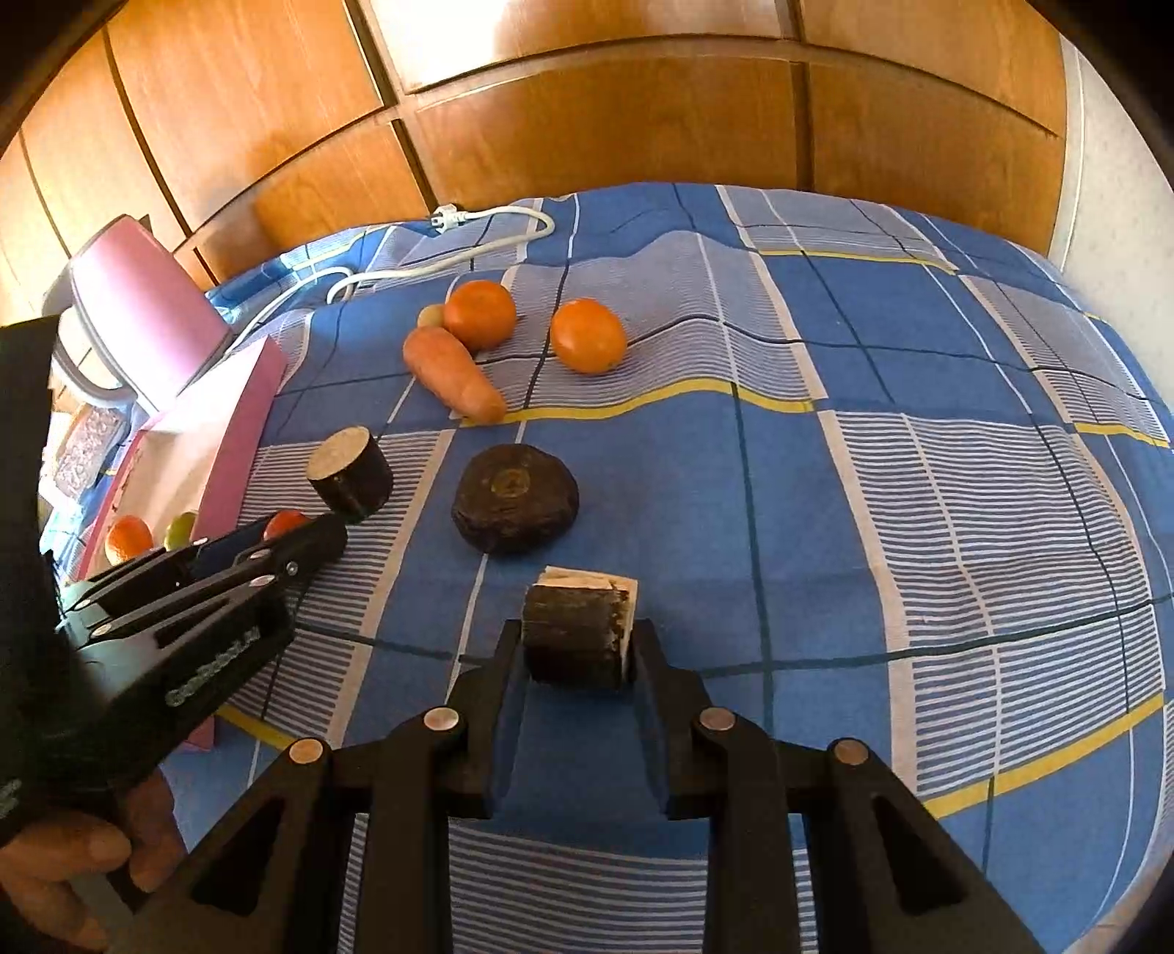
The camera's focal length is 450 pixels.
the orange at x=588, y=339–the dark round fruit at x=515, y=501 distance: 8.9 cm
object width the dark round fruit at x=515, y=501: 4.2 cm
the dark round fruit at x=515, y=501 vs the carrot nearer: the dark round fruit
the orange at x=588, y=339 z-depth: 18.8 cm
